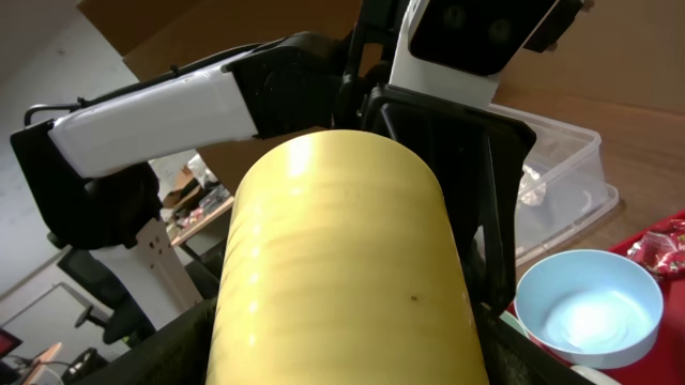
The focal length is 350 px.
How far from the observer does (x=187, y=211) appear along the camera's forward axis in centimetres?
221.0

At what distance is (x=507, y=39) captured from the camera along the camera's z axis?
133 millimetres

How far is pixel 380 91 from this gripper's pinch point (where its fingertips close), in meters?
0.098

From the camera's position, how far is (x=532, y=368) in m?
0.060

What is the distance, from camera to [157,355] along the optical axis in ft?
0.209

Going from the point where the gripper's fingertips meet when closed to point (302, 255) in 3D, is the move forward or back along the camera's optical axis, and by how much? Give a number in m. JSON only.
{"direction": "back", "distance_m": 0.024}

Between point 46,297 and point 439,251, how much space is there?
3511mm

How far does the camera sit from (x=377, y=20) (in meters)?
0.216

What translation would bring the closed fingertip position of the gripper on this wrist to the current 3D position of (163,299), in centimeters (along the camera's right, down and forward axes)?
(-19.5, 8.5, 28.8)

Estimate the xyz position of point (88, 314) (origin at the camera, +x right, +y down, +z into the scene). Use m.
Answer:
(-1.854, 0.913, 2.541)

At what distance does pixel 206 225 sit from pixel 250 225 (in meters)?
2.092

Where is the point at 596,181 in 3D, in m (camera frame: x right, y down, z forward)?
(0.319, -0.013, 0.426)

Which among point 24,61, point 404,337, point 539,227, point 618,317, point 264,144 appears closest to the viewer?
point 404,337

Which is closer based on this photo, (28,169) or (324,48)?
(324,48)

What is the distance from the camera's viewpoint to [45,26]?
2.243 metres

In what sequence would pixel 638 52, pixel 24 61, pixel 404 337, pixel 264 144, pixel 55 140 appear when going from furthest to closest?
1. pixel 24 61
2. pixel 264 144
3. pixel 638 52
4. pixel 55 140
5. pixel 404 337

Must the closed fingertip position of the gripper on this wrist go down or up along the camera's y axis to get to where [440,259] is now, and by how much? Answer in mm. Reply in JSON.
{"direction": "up", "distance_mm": 20}

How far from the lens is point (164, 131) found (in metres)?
0.268

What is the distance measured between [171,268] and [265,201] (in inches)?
14.34

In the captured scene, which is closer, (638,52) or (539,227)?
(539,227)

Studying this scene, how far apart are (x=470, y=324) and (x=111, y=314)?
3.137 m

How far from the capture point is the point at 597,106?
1.984 feet

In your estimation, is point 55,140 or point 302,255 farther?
point 55,140

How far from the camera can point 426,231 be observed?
8.0 cm

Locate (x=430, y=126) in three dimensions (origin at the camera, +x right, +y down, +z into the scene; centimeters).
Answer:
(3.8, -2.7, 14.3)

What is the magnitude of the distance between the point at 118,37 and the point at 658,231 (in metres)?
0.857

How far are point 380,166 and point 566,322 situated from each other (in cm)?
38.7
